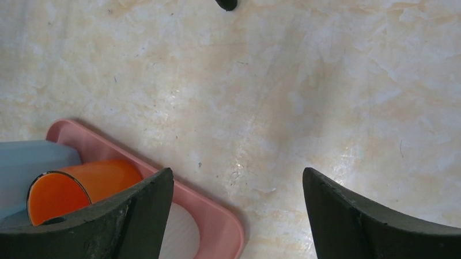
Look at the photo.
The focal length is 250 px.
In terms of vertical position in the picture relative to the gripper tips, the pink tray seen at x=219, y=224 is further down.
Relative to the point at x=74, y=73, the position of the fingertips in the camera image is lower.
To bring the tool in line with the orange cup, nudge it left.
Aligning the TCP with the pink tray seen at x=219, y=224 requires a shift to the left.
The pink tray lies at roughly 298 mm from the camera.
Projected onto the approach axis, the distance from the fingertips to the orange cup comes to 56 mm.
